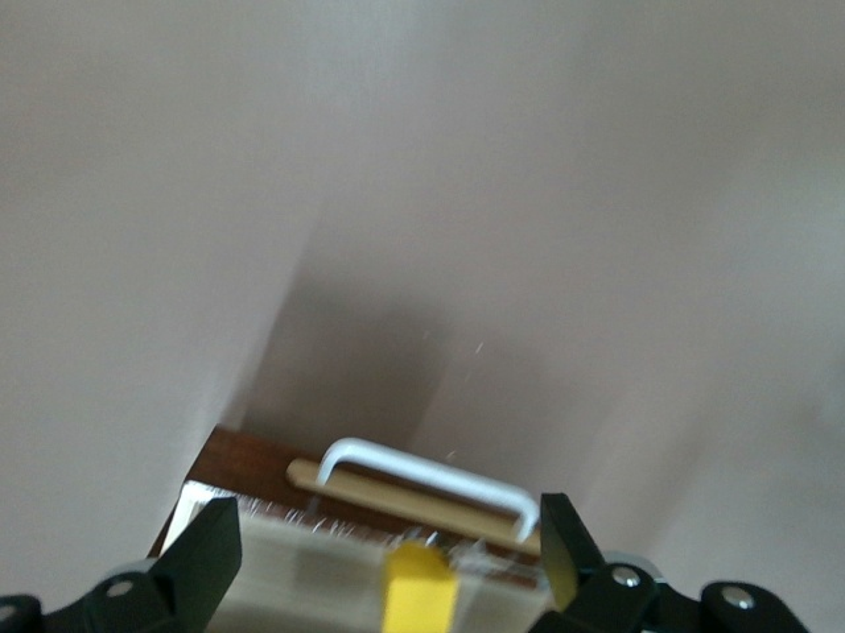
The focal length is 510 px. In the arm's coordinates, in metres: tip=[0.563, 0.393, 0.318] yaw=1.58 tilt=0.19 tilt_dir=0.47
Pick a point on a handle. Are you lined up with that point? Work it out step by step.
Handle: at (350, 449)
Where the gripper would land: (379, 284)
Gap right in the picture ~ -0.024 m
Gap up in the picture ~ -0.080 m
Picture right, in the arm's axes = (cos(yaw), sin(yaw)) = (cos(1.58), sin(1.58)) = (-0.009, 1.000)
Picture up, in the arm's axes = (-sin(yaw), cos(yaw)) = (-1.000, -0.009)
Move = gap right * picture right + gap up * picture up = -0.024 * (-0.009, 1.000) + (-0.080) * (-1.000, -0.009) = (0.080, -0.023) m
Target = tip + move = (0.563, 0.393) + (0.080, -0.023) = (0.643, 0.370) m
Distance to move = sqrt(0.080**2 + (-0.023)**2) = 0.083 m
Lined up (within 0.02 m)? 0.083 >= 0.02, so no
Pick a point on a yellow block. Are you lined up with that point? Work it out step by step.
Yellow block: at (420, 583)
Where the gripper would land: (379, 284)
Gap right in the picture ~ 0.020 m
Gap up in the picture ~ -0.181 m
Picture right, in the arm's axes = (cos(yaw), sin(yaw)) = (cos(1.58), sin(1.58)) = (-0.009, 1.000)
Picture up, in the arm's axes = (-sin(yaw), cos(yaw)) = (-1.000, -0.009)
Move = gap right * picture right + gap up * picture up = 0.020 * (-0.009, 1.000) + (-0.181) * (-1.000, -0.009) = (0.181, 0.022) m
Target = tip + move = (0.563, 0.393) + (0.181, 0.022) = (0.744, 0.415) m
Distance to move = sqrt(0.181**2 + 0.022**2) = 0.182 m
Lined up (within 0.02 m)? 0.182 >= 0.02, so no
